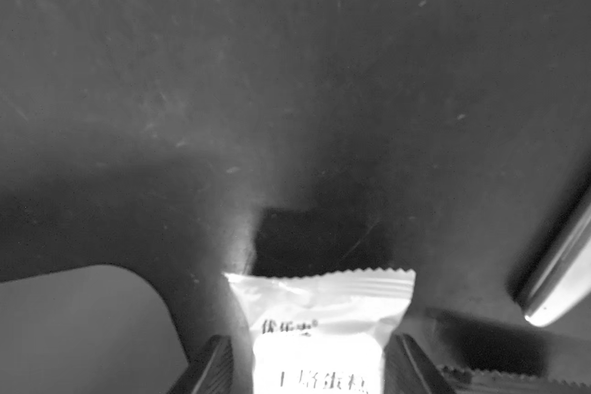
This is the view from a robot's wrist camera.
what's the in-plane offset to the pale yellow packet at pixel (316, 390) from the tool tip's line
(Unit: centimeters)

0.1 centimetres right; 0.9 centimetres down

